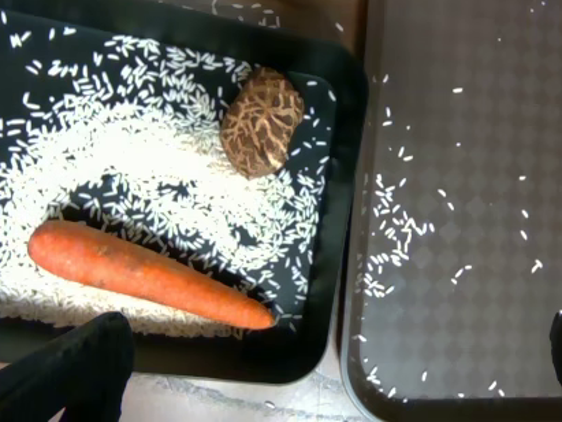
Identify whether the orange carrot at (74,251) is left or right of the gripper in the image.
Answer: left
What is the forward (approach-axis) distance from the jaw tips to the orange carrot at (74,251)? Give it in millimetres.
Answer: 116
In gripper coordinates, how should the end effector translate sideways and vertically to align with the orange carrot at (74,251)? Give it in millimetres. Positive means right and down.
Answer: -138, 63
